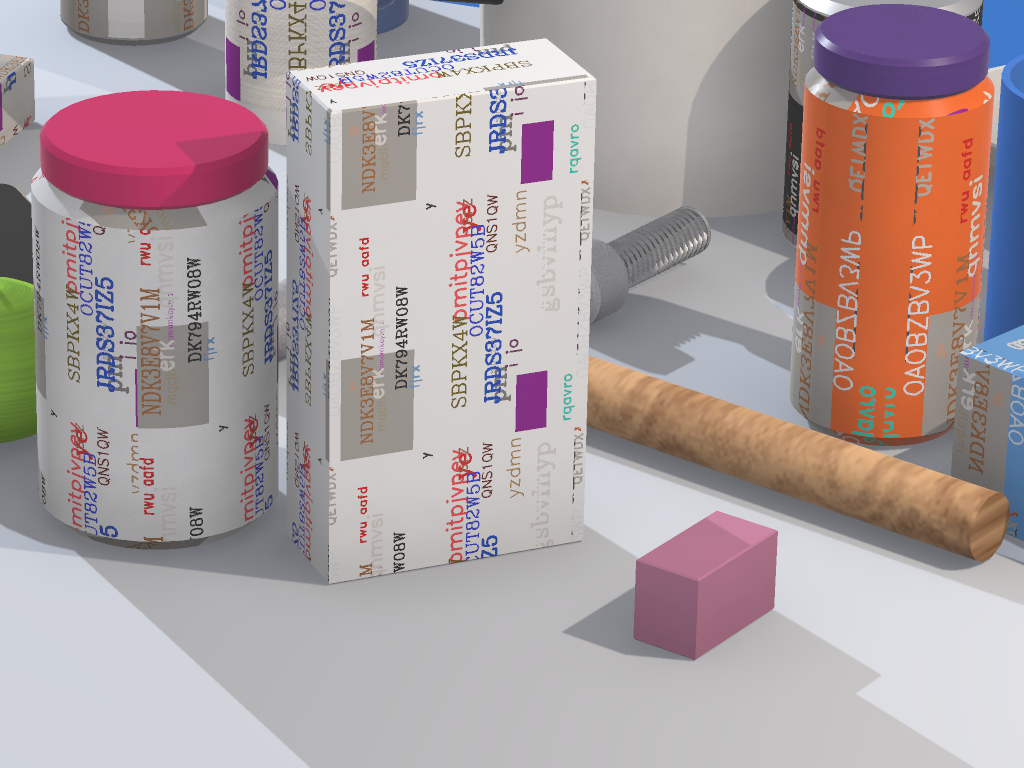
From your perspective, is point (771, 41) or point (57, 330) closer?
point (57, 330)

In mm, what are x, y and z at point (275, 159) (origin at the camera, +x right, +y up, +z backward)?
(-98, 93, -1891)

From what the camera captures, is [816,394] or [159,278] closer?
[159,278]

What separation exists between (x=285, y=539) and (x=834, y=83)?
25.1cm

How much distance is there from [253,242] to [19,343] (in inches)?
4.77

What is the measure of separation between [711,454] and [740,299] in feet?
0.55

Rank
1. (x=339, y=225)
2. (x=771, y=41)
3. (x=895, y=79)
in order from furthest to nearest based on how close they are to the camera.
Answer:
(x=771, y=41) > (x=895, y=79) > (x=339, y=225)

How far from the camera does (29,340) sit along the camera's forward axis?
1.60 m

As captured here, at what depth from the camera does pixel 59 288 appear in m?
1.52

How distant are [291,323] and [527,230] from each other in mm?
88

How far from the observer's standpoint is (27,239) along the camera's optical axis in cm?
178.5

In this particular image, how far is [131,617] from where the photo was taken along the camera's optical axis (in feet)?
4.96

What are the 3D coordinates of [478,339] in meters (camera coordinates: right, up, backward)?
(-0.011, 0.015, -1.520)

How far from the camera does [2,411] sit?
160.4 cm

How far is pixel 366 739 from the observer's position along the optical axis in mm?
1437

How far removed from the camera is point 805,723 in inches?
57.19

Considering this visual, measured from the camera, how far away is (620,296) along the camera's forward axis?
5.685 ft
